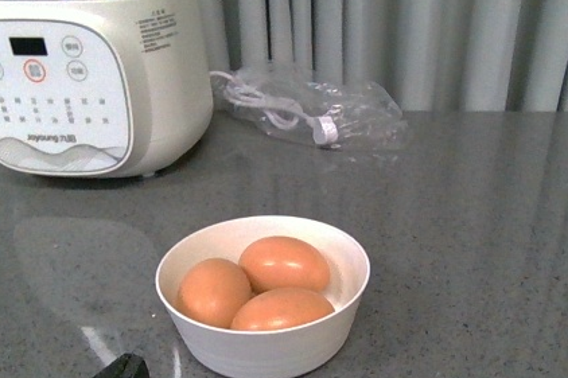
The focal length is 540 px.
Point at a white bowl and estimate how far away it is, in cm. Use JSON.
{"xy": [279, 355], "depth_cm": 26.4}
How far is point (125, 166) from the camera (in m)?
0.477
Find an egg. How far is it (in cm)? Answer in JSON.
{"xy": [281, 308], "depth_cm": 27.1}
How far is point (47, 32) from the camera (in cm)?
41.7
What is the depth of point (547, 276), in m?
0.371
